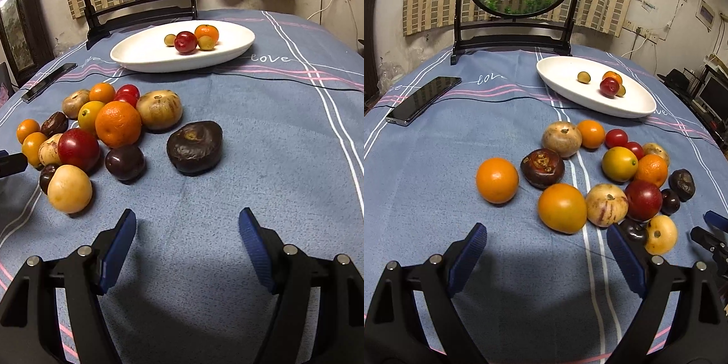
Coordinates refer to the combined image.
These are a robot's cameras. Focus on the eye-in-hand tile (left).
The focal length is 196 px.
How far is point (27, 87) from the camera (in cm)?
36.6
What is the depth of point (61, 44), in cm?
116.6
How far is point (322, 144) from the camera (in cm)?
15.1
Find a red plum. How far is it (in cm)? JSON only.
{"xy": [185, 42], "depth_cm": 26.9}
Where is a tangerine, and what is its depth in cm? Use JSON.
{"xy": [207, 31], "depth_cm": 28.5}
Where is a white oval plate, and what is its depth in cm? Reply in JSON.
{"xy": [143, 53], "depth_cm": 32.6}
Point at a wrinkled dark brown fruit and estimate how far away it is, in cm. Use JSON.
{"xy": [194, 147], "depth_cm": 14.2}
